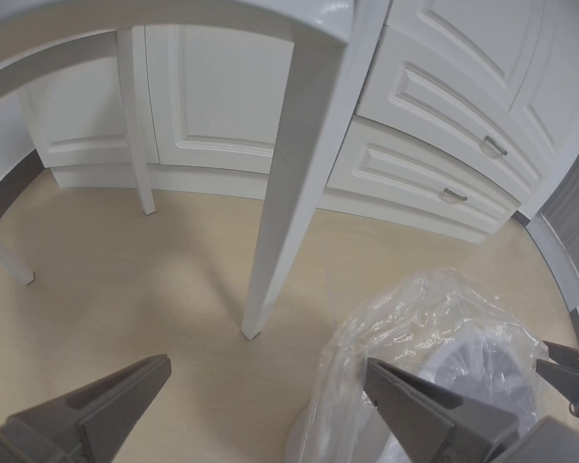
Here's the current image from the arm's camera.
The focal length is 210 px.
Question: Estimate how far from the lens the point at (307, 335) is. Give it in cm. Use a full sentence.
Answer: Relative to the camera, the point at (307, 335) sits at a depth of 32.8 cm.

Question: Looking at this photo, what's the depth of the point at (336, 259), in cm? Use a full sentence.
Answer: Seen from the camera, the point at (336, 259) lies at a depth of 47.0 cm.

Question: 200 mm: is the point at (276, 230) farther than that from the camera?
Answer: nope

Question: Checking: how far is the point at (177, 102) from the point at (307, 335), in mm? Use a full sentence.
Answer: The 3D distance between the point at (177, 102) and the point at (307, 335) comes to 501 mm.

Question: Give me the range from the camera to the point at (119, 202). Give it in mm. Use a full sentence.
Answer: The estimated depth of the point at (119, 202) from the camera is 429 mm.

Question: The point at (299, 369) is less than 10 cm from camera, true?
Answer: nope

